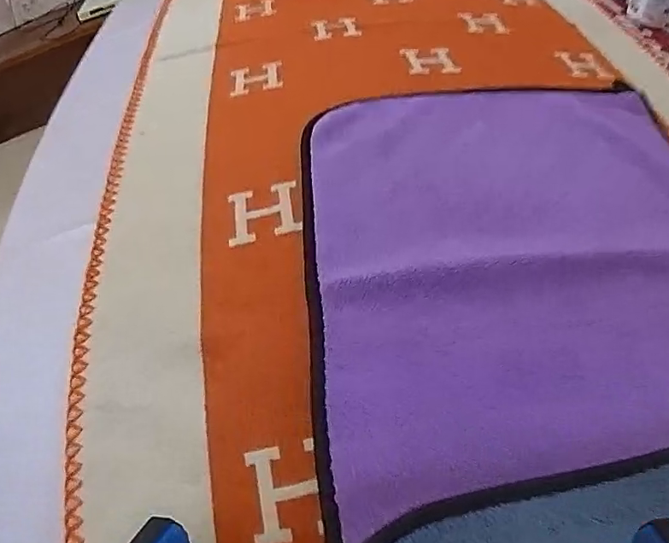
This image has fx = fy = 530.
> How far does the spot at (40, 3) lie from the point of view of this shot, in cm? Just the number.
181.8
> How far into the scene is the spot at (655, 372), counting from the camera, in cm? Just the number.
23.1
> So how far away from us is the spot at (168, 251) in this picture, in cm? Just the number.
31.6
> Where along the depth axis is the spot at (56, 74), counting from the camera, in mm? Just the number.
1752
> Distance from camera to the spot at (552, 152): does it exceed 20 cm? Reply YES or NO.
YES
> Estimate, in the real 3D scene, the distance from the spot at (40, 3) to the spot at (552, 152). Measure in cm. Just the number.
235.6
